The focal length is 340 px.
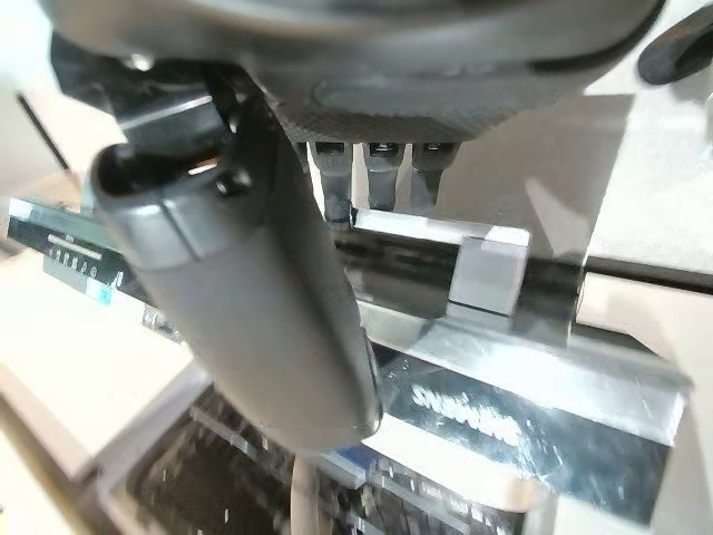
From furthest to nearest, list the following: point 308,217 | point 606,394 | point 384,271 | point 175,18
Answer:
point 384,271, point 606,394, point 308,217, point 175,18

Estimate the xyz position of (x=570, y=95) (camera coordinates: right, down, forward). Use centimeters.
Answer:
(10.4, -8.7, 16.2)

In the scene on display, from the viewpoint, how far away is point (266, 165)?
0.191 feet

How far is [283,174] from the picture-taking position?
0.201 ft

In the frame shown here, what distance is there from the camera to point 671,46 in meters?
0.122

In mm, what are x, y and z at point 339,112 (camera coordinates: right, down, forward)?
(-3, -34, 70)

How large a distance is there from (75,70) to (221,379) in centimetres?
6.3

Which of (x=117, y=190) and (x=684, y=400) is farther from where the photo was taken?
(x=684, y=400)

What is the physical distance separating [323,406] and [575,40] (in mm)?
84

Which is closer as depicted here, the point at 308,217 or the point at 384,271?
the point at 308,217

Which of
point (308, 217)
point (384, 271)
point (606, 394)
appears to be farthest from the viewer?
point (384, 271)

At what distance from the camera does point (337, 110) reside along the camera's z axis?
6.9 cm

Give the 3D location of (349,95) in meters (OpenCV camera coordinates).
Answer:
(-0.001, -0.034, 0.064)

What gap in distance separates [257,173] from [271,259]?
15 millimetres

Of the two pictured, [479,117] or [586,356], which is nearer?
[479,117]

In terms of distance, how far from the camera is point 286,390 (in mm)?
77

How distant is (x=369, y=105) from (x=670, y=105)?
0.548 ft

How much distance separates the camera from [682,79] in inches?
5.39

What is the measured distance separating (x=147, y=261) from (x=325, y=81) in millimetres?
43

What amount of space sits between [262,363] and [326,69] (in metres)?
0.057

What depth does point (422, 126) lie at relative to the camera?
0.244 ft

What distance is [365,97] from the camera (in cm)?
6.4

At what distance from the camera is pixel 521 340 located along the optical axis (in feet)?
0.355
